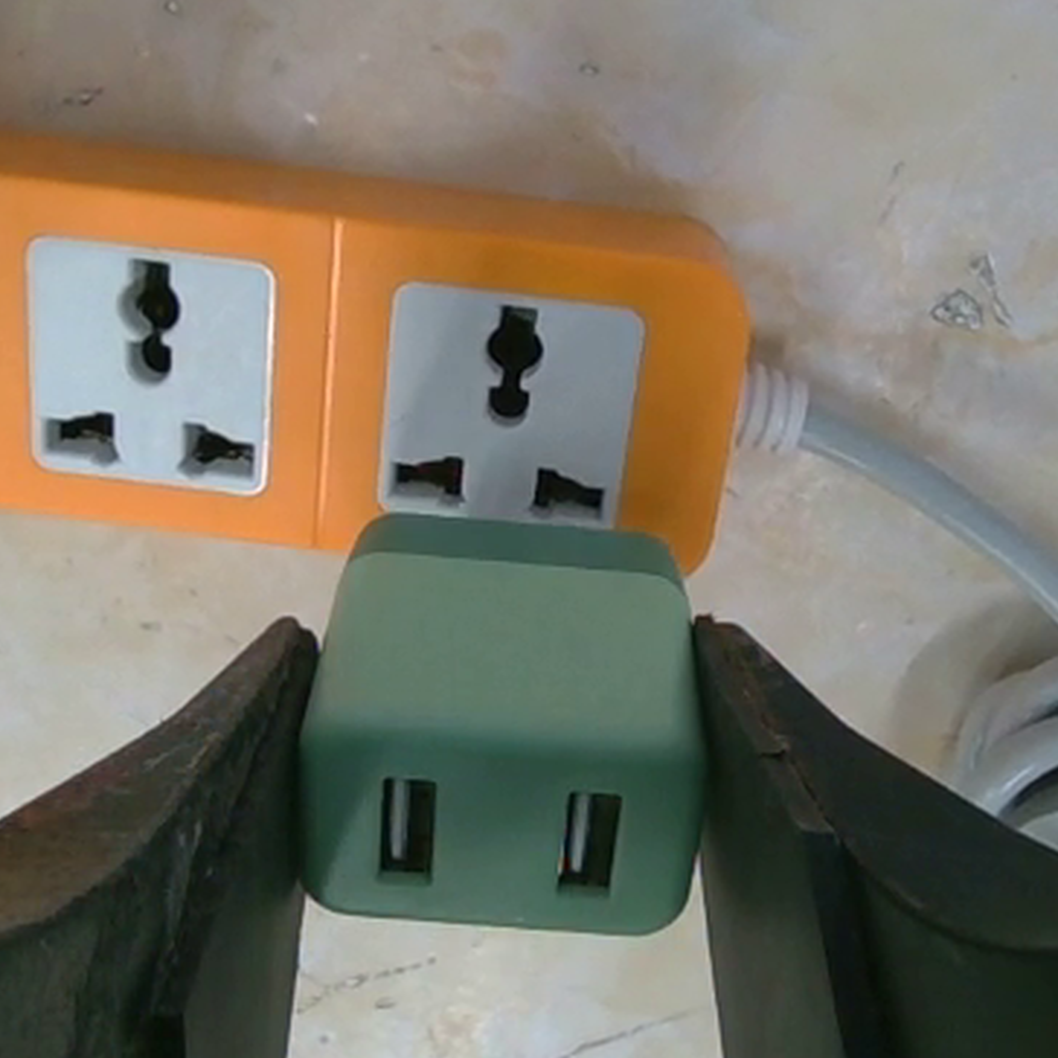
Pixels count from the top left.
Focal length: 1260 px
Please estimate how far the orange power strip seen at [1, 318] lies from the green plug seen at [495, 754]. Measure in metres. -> About 0.098 metres.
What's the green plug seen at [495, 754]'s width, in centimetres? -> About 3.8 centimetres.
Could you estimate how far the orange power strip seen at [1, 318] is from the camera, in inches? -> About 6.7 inches.
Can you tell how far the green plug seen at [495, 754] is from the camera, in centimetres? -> About 11.9 centimetres.
